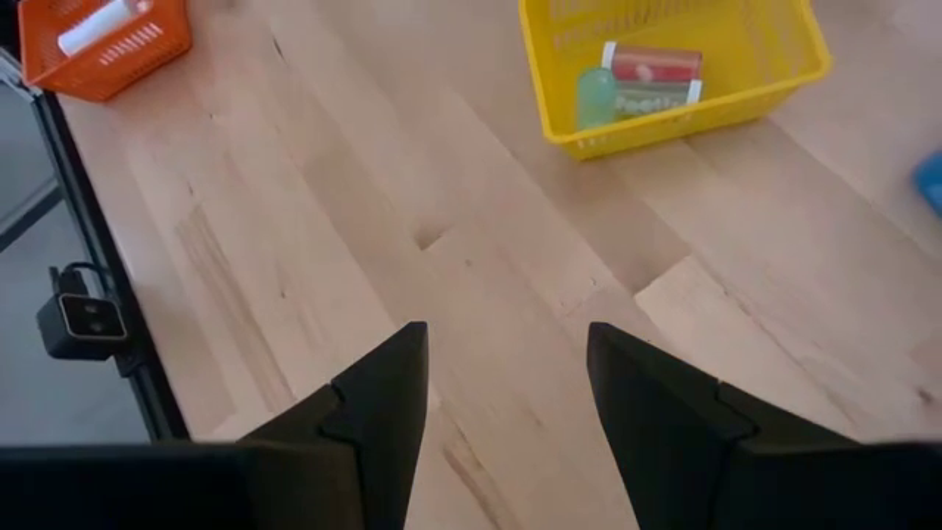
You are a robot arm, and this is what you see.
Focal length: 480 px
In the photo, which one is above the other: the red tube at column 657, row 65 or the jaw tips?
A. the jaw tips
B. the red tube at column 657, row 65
B
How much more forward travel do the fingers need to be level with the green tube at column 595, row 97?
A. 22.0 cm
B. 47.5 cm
A
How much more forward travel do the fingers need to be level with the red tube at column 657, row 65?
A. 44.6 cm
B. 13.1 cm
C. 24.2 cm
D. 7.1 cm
C
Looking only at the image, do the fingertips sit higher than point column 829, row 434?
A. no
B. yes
B
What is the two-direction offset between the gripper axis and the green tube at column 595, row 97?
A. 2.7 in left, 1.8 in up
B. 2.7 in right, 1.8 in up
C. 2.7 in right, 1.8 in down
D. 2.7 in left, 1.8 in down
B
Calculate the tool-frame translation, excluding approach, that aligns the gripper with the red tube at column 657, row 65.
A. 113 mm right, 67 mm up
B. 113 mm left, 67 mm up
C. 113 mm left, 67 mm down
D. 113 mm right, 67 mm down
A
